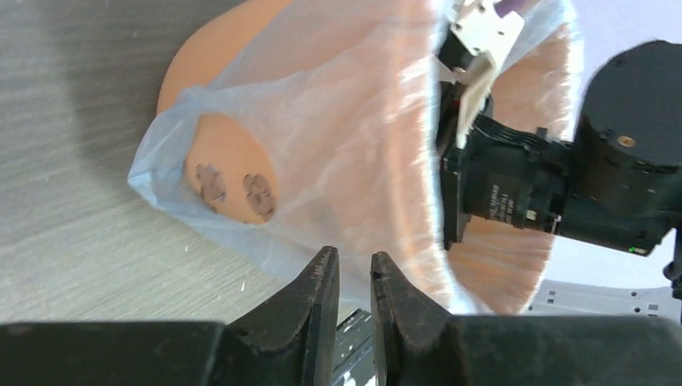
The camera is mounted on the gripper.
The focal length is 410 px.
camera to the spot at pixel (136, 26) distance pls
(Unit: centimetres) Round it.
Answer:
The spot at pixel (136, 26) sits about 31 centimetres away.
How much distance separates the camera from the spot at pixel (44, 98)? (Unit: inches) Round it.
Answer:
11 inches from the camera.
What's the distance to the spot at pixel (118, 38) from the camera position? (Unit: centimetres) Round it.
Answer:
Looks like 30 centimetres.
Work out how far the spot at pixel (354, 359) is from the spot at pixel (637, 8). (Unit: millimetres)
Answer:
They're about 677 millimetres apart.
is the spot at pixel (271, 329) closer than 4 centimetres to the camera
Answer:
no
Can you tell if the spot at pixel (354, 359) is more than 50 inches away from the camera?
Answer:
no
